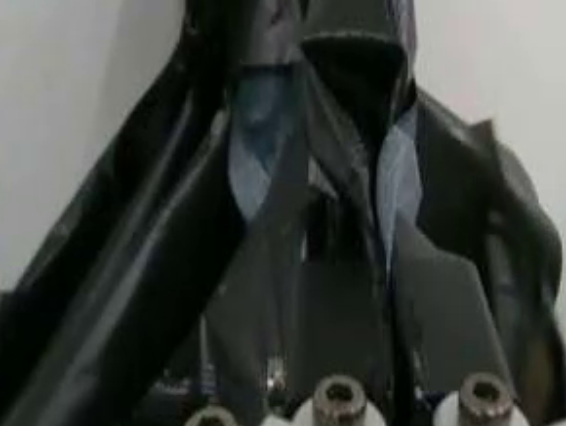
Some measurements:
Q: Tell me the distance between the camera and the spot at (340,157).
A: about 12.5 centimeters
Q: How far is the spot at pixel (30,210) from where the picture was taken?
A: about 22.5 centimeters
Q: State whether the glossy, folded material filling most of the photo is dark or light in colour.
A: It is mostly dark, close to black.
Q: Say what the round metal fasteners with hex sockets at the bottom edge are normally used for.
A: fastening parts together
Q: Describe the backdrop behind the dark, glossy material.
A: a plain, pale grey surface
